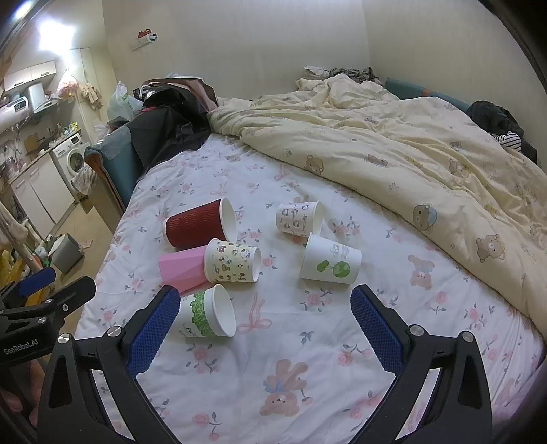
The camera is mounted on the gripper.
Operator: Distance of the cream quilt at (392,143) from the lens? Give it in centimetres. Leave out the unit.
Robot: 47.1
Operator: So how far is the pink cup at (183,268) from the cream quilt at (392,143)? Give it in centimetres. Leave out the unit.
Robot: 58.4
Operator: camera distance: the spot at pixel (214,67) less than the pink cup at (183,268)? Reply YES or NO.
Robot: NO
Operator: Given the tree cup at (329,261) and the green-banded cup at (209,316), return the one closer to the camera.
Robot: green-banded cup
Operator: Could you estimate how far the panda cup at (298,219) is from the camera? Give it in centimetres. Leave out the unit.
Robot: 34.9
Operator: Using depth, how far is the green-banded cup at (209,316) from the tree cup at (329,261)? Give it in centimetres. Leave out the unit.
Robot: 16.9
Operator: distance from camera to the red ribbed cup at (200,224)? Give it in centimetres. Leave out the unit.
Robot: 34.3
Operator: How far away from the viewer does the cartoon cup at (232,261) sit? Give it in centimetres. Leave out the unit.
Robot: 28.9
